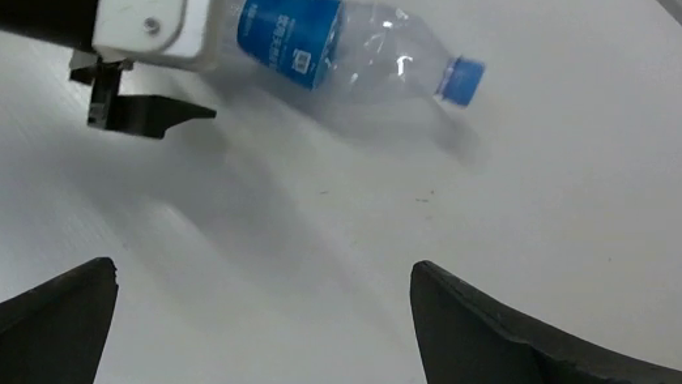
the blue-labelled bottle side-to-side offset relative to the gripper:
5.0cm right.
the blue-labelled bottle offset from fingertips along pointing direction:
25.4cm.
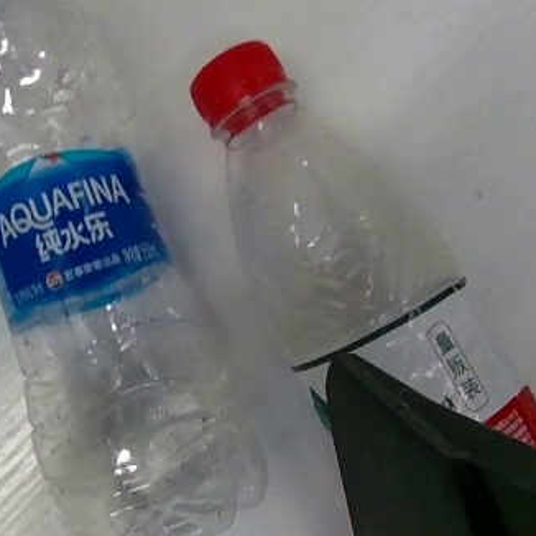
the blue-labelled bottle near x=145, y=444 side-to-side offset relative to the gripper:
0.3cm left.
the blue-labelled bottle offset from fingertips along pointing direction:
0.5cm.
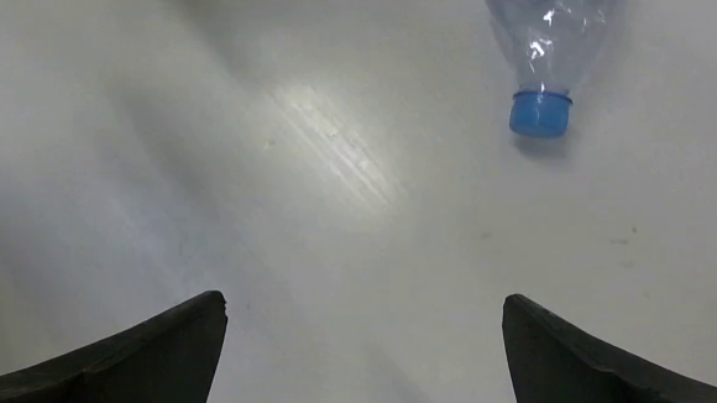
the blue-labelled bottle side-to-side offset relative to the gripper:
11.5cm right.
the blue-labelled bottle offset from fingertips along pointing direction:
23.3cm.
